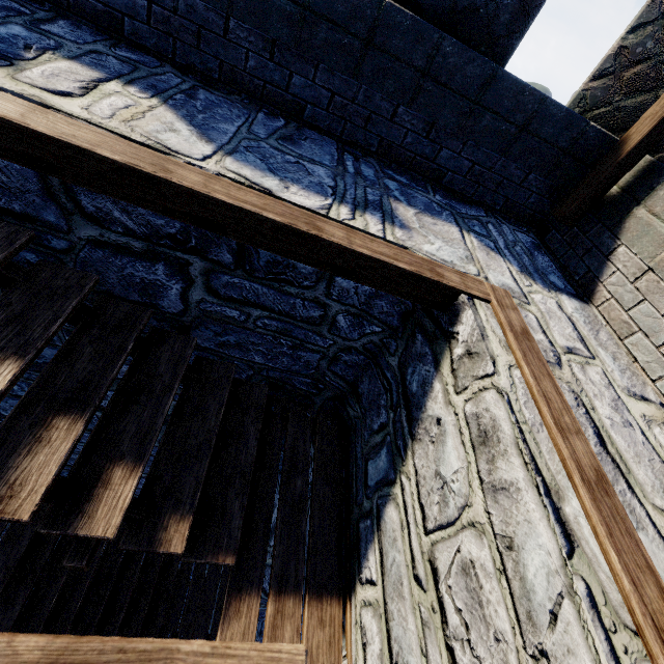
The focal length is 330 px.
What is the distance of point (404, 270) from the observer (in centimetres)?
202

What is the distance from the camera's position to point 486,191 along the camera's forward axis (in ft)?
11.3

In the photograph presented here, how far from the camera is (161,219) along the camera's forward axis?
2.17 m

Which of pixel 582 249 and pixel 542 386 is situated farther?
pixel 582 249

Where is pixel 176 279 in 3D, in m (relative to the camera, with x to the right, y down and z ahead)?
(-1.18, -0.40, 2.53)

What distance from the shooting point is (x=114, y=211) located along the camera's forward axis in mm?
2141

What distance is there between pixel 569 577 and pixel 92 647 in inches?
54.7

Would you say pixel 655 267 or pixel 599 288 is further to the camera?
pixel 599 288

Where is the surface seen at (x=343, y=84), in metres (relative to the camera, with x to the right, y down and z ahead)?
(0.10, -2.11, 2.83)

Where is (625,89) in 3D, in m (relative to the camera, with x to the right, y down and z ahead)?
(2.77, -2.29, 3.14)

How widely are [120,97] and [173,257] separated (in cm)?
101

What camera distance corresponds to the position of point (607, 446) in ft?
5.52

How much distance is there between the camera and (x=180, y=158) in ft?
6.22

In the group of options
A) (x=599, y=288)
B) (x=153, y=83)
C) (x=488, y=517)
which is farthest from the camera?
(x=599, y=288)

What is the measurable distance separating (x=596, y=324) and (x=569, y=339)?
632mm

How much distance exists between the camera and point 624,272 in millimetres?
2719

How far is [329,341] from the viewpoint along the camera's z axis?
3000 millimetres

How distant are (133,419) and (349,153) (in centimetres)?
279

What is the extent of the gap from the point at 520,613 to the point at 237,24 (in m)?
3.97

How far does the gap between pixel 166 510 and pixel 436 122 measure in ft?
12.1

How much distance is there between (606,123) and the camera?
3297 millimetres

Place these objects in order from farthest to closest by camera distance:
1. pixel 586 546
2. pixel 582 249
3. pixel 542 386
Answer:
pixel 582 249
pixel 542 386
pixel 586 546

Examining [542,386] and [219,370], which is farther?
[219,370]
